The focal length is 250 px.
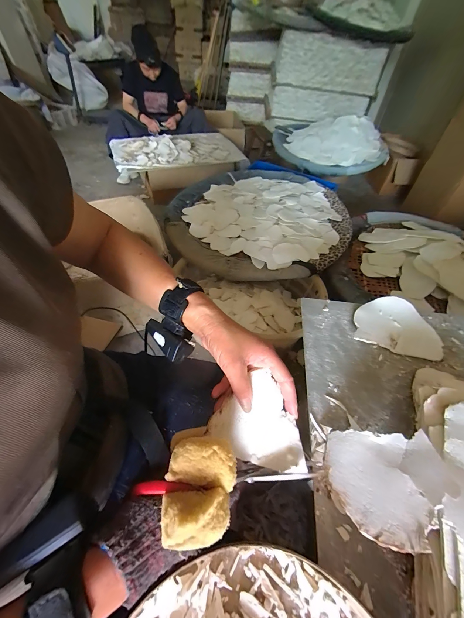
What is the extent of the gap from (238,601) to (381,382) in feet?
1.12

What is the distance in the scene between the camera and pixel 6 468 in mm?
161

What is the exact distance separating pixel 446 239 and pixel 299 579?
45.93 inches

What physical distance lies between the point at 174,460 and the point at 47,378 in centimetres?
12.3

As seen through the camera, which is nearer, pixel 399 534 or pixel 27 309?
pixel 27 309

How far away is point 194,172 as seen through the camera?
5.440 feet

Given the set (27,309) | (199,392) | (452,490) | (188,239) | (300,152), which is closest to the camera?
(27,309)

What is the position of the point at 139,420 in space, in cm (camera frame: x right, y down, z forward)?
(-13.2, 15.9, 35.4)

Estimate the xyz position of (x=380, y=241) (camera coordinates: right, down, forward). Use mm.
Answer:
(636, -290, 1065)

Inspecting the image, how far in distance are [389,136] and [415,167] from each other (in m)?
0.72

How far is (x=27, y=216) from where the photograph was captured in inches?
7.09

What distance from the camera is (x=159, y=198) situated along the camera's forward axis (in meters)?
1.86

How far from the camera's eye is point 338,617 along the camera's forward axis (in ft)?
0.82

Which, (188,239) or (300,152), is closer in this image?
(188,239)

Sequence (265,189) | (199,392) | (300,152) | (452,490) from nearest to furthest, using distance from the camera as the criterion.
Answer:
(452,490), (199,392), (265,189), (300,152)

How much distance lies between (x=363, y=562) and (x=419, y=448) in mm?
145

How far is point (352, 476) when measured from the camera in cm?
31.3

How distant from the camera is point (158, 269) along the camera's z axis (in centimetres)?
31.5

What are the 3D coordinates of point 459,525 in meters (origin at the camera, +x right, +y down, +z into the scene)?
(0.216, 0.205, 0.237)

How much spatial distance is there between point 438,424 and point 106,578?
0.38m

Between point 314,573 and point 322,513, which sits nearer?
point 314,573

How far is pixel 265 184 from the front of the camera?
56.07 inches

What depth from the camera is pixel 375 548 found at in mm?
293
